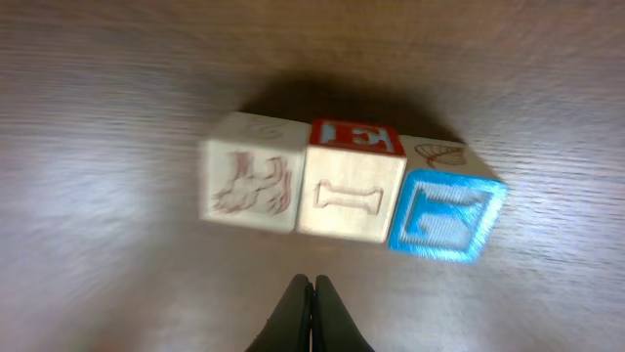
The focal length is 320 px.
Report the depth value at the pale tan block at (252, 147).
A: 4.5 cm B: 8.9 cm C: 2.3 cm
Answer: B
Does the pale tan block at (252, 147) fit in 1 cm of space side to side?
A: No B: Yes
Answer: A
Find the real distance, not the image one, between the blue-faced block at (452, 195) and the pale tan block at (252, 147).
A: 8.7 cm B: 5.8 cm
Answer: B
